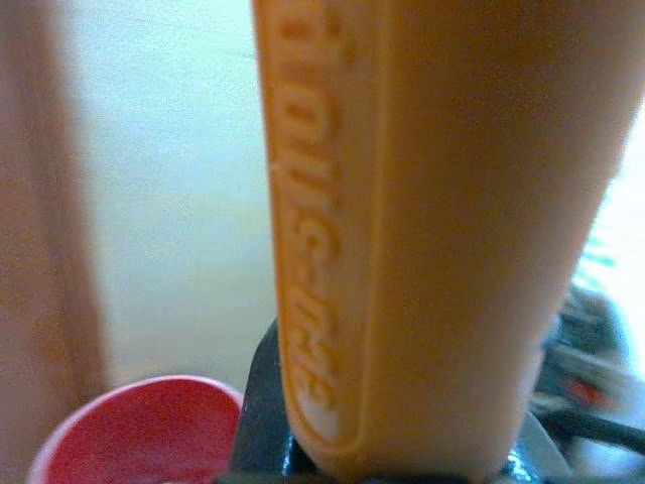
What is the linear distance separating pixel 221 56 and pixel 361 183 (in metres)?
0.55

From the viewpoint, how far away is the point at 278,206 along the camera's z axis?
58mm

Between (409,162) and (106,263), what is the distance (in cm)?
60.4

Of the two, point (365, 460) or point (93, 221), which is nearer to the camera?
point (365, 460)

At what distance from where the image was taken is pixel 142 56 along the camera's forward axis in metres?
0.47

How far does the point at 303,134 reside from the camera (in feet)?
0.17

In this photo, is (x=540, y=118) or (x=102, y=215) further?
(x=102, y=215)

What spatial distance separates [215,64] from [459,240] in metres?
0.55

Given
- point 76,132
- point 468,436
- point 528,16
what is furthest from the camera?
point 76,132

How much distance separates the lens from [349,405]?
6.2 centimetres

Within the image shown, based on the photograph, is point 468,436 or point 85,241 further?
point 85,241

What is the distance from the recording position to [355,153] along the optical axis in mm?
48

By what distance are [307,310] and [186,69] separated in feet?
1.73

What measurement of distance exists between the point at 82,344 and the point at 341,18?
68.6 cm

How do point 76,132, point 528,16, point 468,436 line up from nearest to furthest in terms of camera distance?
1. point 528,16
2. point 468,436
3. point 76,132

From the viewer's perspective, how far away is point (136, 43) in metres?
0.47

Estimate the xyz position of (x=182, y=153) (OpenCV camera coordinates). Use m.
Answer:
(-0.193, -0.117, 0.550)

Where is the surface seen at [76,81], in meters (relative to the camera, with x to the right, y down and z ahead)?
(-0.276, -0.176, 0.449)

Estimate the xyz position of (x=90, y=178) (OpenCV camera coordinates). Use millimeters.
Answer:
(-290, -76, 502)

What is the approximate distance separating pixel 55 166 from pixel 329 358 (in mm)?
532

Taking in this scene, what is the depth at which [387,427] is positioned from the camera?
0.199ft

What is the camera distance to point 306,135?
0.05 m

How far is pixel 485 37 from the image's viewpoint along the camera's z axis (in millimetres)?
39
